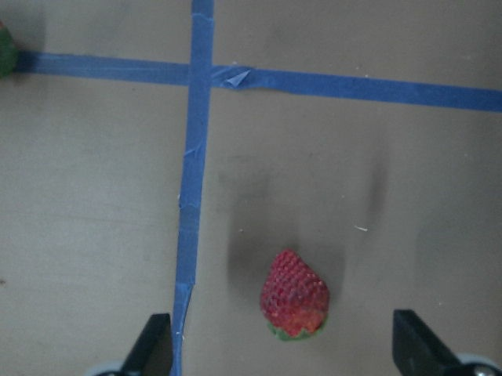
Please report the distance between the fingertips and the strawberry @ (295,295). That's about 14 mm.
